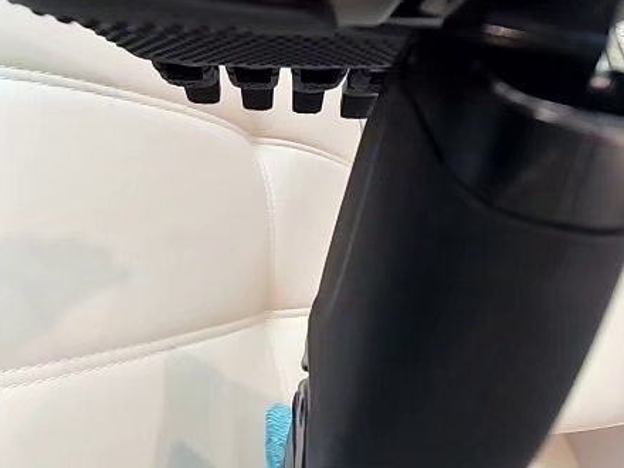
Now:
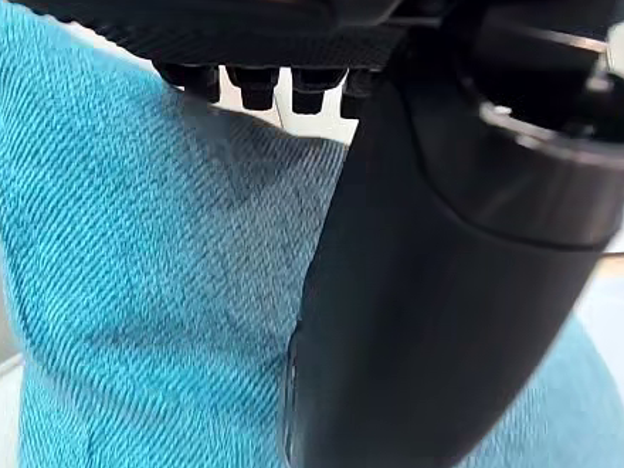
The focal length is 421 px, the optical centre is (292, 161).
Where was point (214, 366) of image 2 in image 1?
out of view
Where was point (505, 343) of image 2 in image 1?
on the gripper
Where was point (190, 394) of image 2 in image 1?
out of view
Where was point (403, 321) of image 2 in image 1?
on the gripper
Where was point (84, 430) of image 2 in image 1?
out of view
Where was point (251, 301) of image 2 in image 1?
out of view
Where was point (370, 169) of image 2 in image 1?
on the gripper
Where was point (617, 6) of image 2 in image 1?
on the gripper
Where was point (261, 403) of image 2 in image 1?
out of view
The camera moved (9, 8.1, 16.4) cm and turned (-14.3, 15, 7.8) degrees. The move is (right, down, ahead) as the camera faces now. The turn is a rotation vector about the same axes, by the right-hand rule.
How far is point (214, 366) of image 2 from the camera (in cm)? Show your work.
In image 1: out of view, so can't triangulate
Depth ≈ 10.5 cm
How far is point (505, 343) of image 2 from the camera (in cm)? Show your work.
In image 1: it moves with the camera, so can't triangulate
Depth ≈ 5.5 cm
